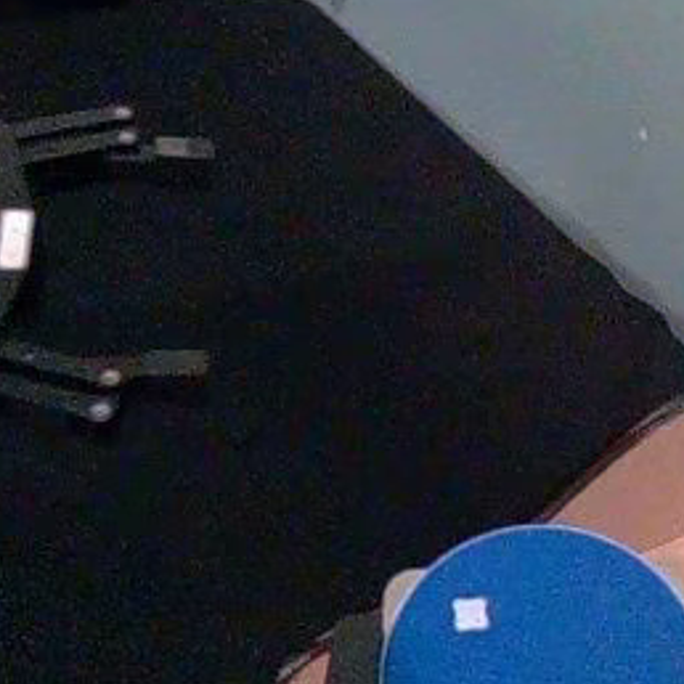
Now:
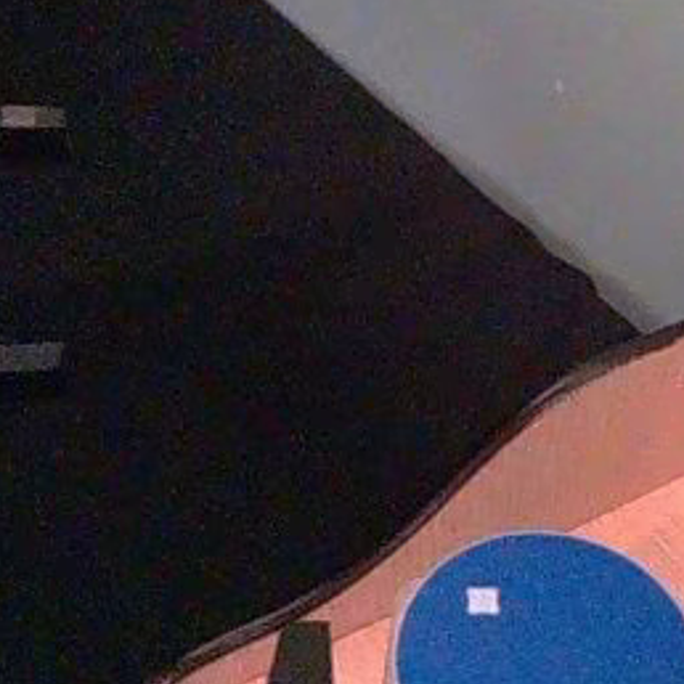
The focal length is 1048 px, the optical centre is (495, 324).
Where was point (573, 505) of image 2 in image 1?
[660, 525]
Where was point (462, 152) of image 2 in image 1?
[543, 192]
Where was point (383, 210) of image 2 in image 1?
[468, 244]
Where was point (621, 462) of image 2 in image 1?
out of view
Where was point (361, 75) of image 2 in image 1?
[446, 115]
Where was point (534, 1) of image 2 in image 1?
[623, 55]
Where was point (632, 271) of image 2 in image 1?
out of view
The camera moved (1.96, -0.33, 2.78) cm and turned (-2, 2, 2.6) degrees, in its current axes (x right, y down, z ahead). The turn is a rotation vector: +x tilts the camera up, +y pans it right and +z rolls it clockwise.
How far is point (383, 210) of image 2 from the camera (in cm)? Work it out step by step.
Same point in image 1: (468, 244)
Lens distortion: small
With the camera's turn undone = (468, 244) rotated by (2, -2, -2.6) degrees = (427, 209)
Disparity in x = 427 - 383 = 44 px
Pixels from centre = 427 - 495 = -68 px
Depth = (focal length * move right - pixels from centre * move ahead) / disparity = (1048 * 1.96 - (-68) * 2.78) / 44 = (2054.08 - (-189.04)) / 44 = 2243.12 / 44 = 51.0 cm
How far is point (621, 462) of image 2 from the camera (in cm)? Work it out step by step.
Same point in image 1: out of view, so can't triangulate
Depth: about 26.2 cm
